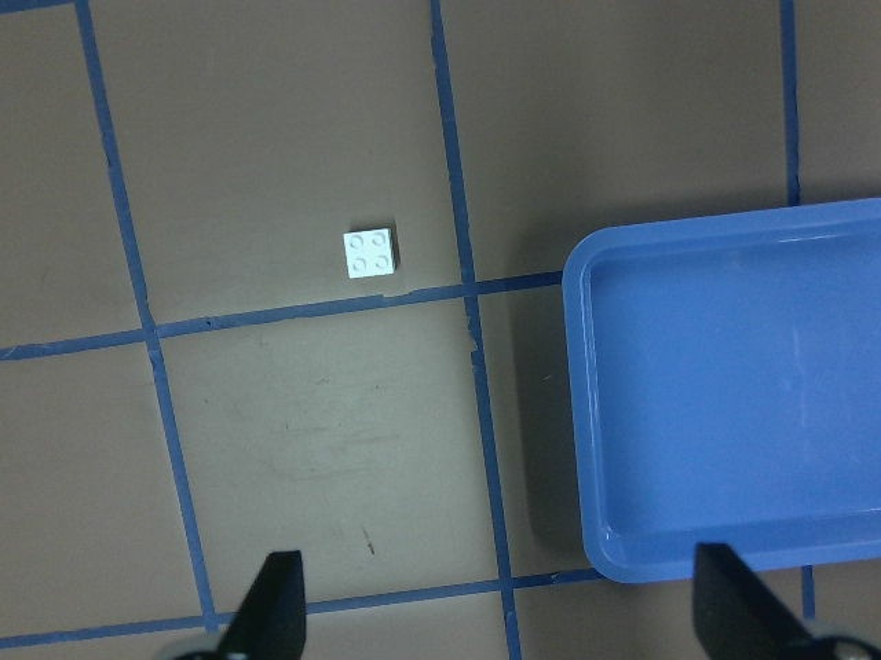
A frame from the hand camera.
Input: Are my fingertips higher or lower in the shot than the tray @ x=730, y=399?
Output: lower
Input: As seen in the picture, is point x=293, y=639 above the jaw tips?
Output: no
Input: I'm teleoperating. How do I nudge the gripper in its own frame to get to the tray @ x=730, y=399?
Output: 0.202 meters right / 0.030 meters down / 0.324 meters forward
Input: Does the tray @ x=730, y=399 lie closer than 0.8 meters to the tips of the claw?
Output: yes
